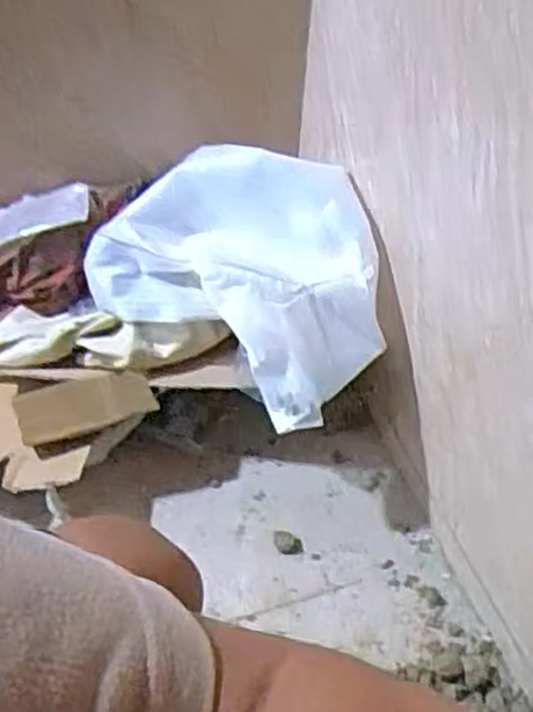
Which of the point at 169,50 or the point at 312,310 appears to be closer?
the point at 312,310

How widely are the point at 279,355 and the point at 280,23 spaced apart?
1.185 ft

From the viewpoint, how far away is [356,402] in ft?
3.287

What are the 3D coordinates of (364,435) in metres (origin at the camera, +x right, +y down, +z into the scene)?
(0.122, 0.098, 0.999)

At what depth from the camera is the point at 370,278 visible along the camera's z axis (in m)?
0.898

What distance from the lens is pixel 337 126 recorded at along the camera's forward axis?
3.228 ft

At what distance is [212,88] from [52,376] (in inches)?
16.04

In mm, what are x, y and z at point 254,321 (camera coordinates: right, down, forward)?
(-13, -37, 864)

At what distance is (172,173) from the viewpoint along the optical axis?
0.954 meters

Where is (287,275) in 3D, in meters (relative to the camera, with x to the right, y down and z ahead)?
(0.024, -0.089, 0.892)

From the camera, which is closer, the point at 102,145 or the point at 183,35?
the point at 183,35

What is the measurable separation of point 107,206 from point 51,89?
0.160 m

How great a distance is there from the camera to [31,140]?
3.462 ft

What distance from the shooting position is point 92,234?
37.51 inches

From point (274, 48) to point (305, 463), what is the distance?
49.8 cm

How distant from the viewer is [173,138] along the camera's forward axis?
3.511 feet

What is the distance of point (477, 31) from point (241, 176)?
30.8cm

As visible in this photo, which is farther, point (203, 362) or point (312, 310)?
point (203, 362)

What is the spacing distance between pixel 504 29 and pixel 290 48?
0.246 meters

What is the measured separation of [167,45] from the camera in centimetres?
98.7

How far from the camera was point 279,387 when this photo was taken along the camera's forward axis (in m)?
0.848
